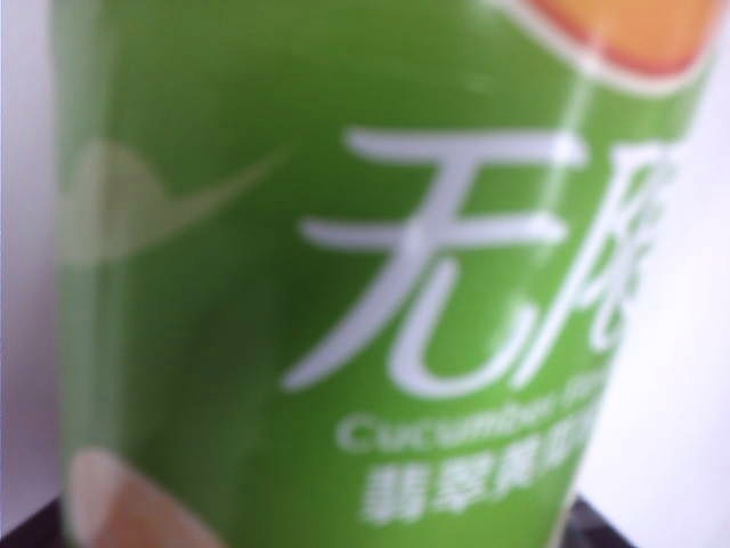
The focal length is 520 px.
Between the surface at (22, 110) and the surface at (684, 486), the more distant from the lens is the surface at (684, 486).
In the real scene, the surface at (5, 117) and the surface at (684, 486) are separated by 200 millimeters, point to point.
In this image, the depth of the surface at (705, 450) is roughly 161 millimeters.
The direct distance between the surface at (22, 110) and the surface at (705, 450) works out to 195 millimeters.
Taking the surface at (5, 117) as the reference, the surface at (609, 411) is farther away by 59 millimeters.
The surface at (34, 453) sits 102 millimeters from the camera.
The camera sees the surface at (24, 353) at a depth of 96 millimeters.
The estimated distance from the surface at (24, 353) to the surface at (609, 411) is 140 millimeters.
